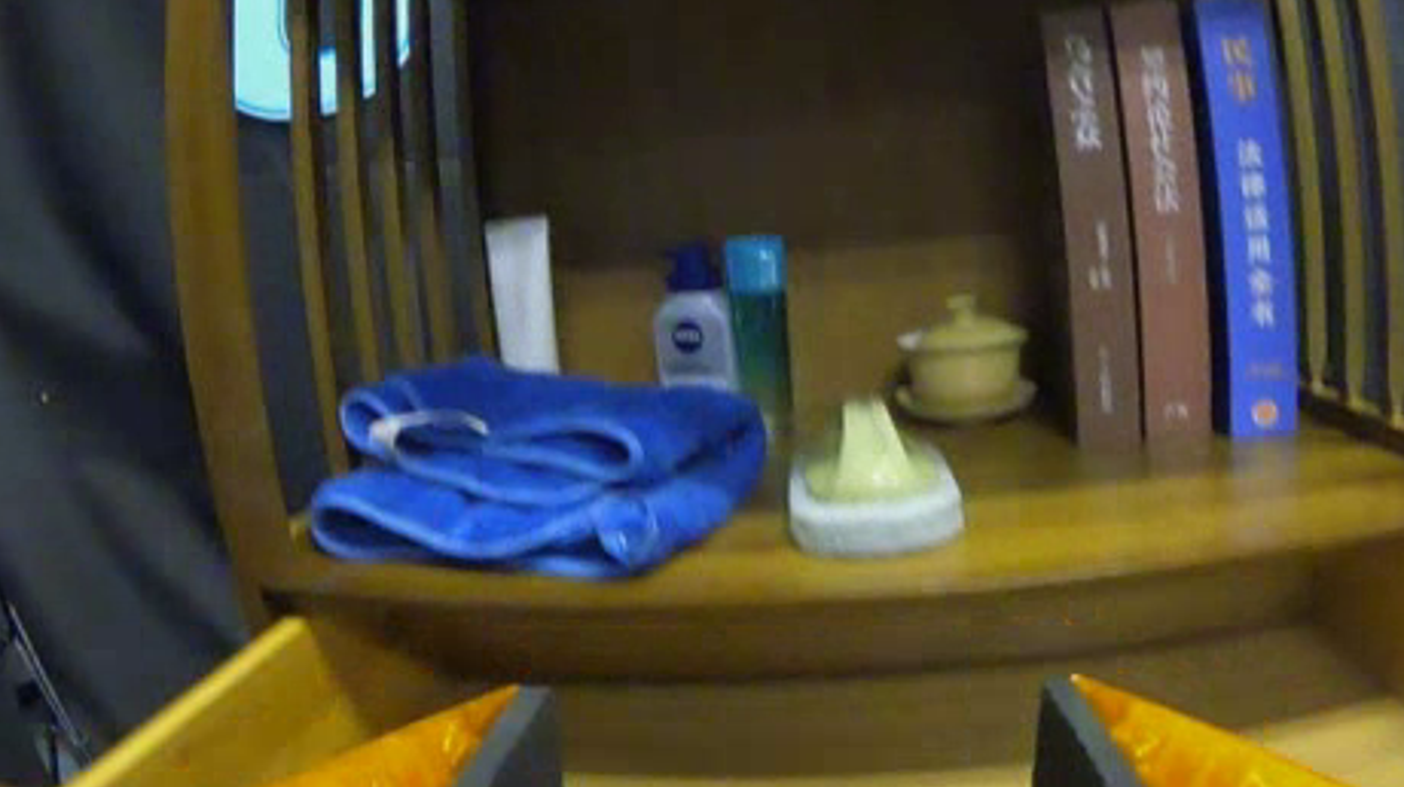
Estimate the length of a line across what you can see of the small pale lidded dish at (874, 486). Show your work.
Actual size ≈ 6.9 cm
Edges: (792, 475), (953, 475)
Apparent size = 953 − 792 = 161 px
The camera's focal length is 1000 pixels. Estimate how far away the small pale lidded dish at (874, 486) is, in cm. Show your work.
Distance = focal length × actual size / apparent size = 1000 × 6.9 / 161 = 42.9 cm
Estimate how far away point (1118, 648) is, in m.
0.475
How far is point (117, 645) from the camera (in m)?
1.050
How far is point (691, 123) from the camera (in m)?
0.703
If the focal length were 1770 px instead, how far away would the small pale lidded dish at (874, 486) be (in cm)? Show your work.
Distance = focal length × actual size / apparent size = 1770 × 6.9 / 161 = 75.9 cm
